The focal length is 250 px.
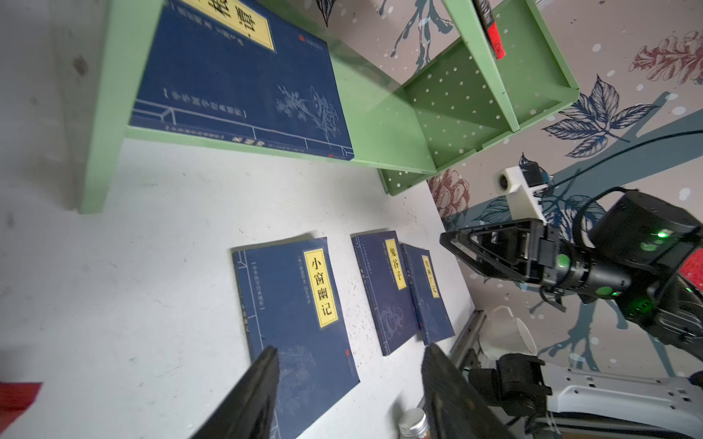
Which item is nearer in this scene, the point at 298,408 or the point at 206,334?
the point at 206,334

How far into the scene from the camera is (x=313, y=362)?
28.4 cm

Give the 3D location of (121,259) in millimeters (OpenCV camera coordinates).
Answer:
(-188, 35, 203)

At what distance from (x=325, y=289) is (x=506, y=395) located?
411 millimetres

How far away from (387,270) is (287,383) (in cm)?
25.5

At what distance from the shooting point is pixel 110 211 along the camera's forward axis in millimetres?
208

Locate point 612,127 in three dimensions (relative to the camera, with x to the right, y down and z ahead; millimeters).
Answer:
(618, -190, 582)

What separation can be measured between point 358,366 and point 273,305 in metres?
0.158

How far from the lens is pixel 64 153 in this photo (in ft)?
0.654

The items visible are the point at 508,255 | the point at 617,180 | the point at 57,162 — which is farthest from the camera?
the point at 617,180

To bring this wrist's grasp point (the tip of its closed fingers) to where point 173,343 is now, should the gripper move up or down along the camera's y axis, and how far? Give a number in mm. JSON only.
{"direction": "down", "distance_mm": 52}

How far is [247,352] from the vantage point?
0.810 feet

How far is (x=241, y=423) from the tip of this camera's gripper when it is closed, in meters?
0.041

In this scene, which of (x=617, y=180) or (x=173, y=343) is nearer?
(x=173, y=343)

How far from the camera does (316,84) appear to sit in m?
0.251

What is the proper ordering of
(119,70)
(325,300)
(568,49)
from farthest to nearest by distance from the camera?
(568,49)
(325,300)
(119,70)

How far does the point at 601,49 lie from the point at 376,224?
673 millimetres

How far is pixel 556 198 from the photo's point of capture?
0.655 meters

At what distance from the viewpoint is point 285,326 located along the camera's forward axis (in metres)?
0.276

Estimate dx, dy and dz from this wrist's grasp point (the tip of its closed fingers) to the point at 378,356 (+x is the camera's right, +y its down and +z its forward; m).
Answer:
(0.043, 0.154, 0.286)

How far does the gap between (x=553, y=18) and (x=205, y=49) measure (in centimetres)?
87.2

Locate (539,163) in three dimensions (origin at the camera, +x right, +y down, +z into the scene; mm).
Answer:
(515, -129, 674)

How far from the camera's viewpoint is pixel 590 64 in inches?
23.67

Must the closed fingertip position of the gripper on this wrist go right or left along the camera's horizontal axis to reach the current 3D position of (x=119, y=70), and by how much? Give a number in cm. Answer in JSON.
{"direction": "left", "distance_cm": 8.9}

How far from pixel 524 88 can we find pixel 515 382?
1.589 ft

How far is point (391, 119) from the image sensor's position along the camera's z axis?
412 millimetres

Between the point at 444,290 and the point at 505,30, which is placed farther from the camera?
the point at 444,290
